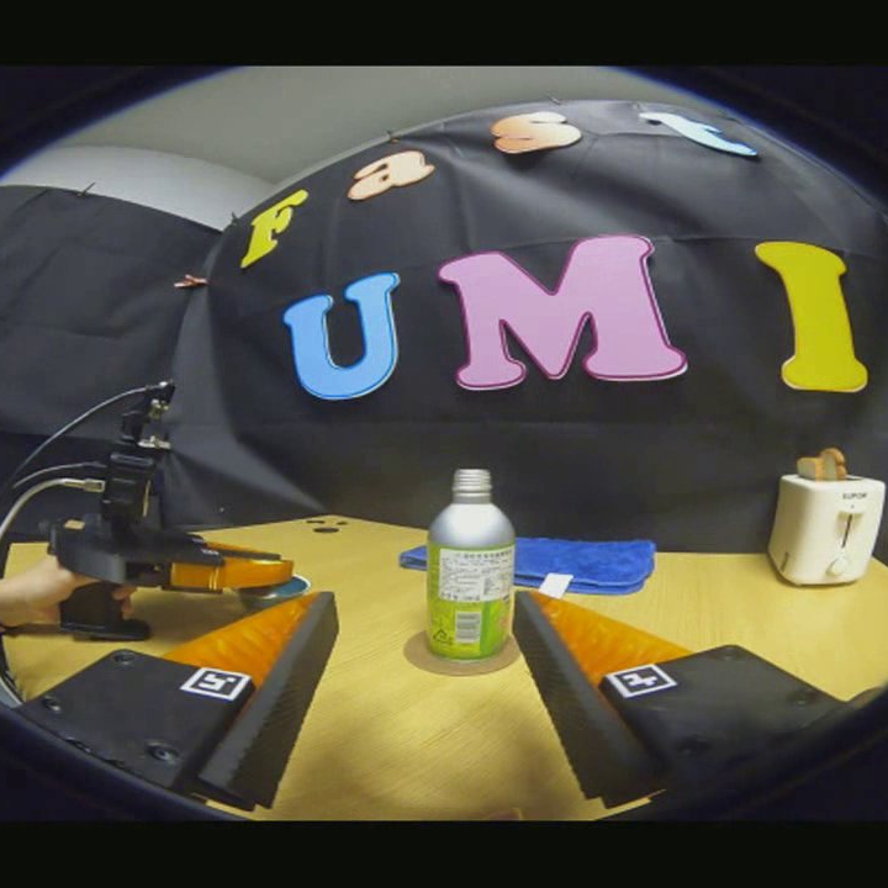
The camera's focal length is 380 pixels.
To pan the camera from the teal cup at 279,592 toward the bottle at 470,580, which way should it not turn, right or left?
left
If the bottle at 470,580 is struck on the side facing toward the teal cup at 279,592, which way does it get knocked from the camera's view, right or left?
right
